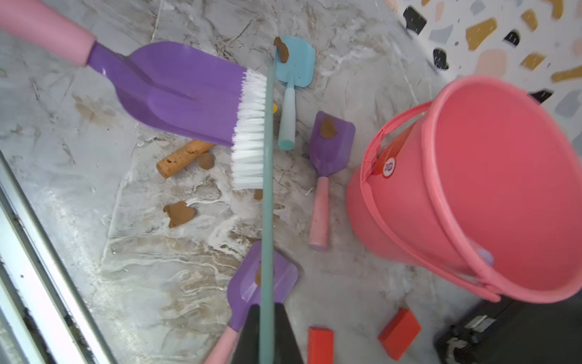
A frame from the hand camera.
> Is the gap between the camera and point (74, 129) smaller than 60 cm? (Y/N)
Y.
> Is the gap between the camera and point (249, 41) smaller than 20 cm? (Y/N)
N.
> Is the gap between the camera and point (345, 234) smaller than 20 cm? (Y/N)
N.
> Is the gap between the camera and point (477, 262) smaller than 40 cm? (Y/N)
Y.
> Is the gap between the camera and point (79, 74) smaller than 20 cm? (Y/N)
N.
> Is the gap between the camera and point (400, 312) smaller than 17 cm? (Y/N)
N.
